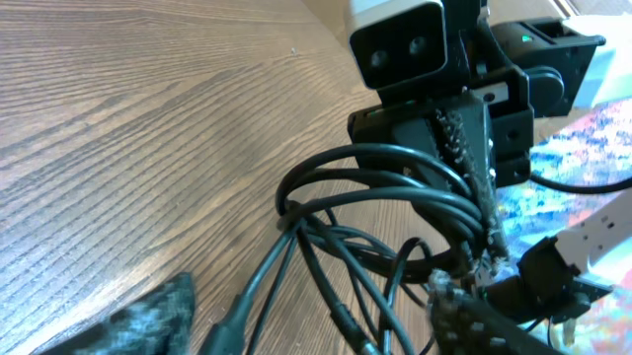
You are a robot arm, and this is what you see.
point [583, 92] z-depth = 236 millimeters
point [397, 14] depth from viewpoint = 137 millimeters
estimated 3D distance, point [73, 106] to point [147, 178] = 75 millimeters
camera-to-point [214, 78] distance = 386 millimeters
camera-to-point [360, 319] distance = 322 millimeters
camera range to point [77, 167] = 215 millimeters
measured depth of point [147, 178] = 247 millimeters
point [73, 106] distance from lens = 238 millimeters
